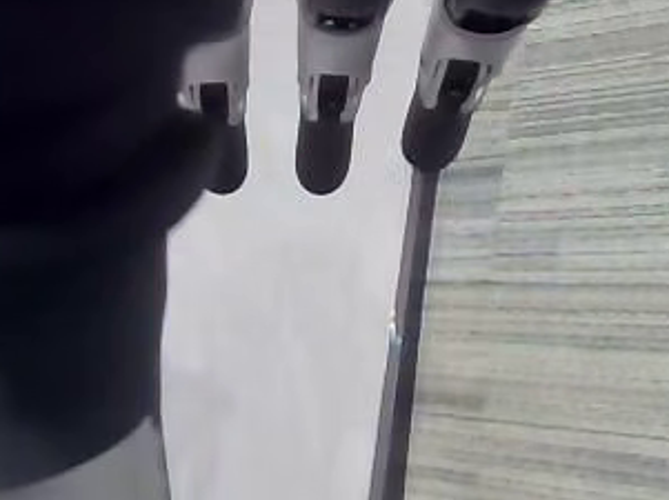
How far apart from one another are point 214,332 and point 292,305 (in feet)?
0.319

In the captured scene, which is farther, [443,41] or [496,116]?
[496,116]

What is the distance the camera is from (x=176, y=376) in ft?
1.135

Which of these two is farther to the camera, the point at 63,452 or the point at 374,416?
the point at 374,416

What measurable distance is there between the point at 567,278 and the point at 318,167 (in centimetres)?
54.4

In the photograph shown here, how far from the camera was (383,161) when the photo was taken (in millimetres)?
637

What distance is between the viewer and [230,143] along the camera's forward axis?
0.149 meters

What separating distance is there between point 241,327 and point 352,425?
0.201 m

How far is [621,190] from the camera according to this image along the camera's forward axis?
0.688 meters

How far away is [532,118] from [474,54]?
25.71 inches

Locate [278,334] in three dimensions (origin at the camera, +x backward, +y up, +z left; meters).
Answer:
(-0.452, -0.056, 0.037)

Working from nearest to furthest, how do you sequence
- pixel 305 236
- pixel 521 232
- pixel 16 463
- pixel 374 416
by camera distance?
pixel 16 463
pixel 305 236
pixel 374 416
pixel 521 232

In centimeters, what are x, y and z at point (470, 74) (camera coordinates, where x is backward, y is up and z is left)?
(-13.8, 3.2, -2.5)

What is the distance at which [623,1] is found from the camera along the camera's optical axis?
766mm

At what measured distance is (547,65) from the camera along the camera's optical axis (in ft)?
2.524

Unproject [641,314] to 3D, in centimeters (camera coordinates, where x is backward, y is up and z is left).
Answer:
(-63.5, -5.9, -26.4)

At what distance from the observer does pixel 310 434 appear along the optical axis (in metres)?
0.493

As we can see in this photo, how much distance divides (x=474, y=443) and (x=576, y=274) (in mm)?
183

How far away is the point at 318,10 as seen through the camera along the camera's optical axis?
0.123 m

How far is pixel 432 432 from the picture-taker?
2.139ft

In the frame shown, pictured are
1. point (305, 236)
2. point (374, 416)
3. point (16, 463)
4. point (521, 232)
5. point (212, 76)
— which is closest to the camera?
point (16, 463)

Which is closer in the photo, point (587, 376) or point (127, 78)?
point (127, 78)

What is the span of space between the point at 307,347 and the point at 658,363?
316 millimetres
